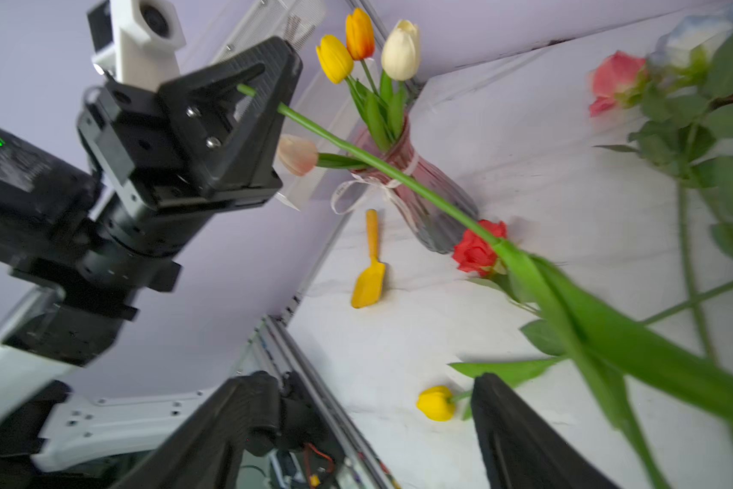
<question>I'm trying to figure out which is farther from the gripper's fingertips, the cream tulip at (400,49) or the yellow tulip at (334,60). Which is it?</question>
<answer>yellow tulip</answer>
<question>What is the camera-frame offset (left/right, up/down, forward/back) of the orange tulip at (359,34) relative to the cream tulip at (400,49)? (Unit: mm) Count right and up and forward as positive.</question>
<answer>[-35, +49, +59]</answer>
